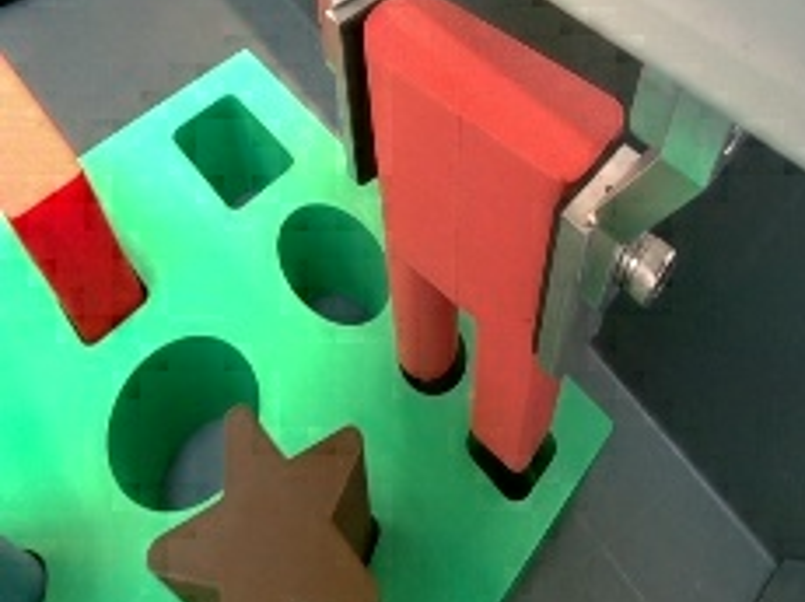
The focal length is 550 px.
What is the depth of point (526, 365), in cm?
14.5
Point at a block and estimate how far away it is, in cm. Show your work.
Location: (274, 568)
Edge pixels: (168, 584), (362, 562)
Size in pixels = √((362 - 168)² + (584 - 562)²) = 195 px
Real size ≈ 4.5 cm
Depth = focal length × real size / size in pixels = 550 × 4.5 / 195 = 12.7 cm
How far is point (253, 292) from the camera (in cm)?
21.9
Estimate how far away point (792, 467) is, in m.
0.220
